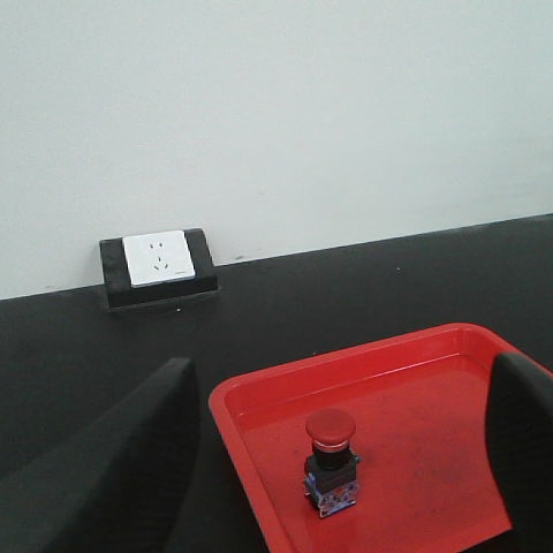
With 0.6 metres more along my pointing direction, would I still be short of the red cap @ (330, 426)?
No.
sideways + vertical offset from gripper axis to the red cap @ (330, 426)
Left 0.009 metres and down 0.211 metres.
